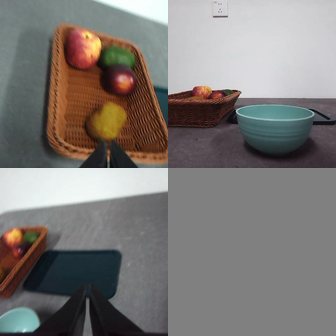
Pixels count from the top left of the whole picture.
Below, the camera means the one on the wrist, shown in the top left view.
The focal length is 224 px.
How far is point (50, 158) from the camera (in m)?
0.328
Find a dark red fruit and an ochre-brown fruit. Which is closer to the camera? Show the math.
Dark red fruit: pixel (120, 79), depth: about 41.6 cm
Ochre-brown fruit: pixel (106, 121), depth: about 34.1 cm
Depths: 34.1 < 41.6
Closer to the camera: ochre-brown fruit
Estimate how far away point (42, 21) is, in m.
0.532
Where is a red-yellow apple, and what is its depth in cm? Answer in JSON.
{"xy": [83, 48], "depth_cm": 41.4}
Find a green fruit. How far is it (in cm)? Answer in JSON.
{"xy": [116, 56], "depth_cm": 45.5}
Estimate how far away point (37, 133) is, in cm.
34.4
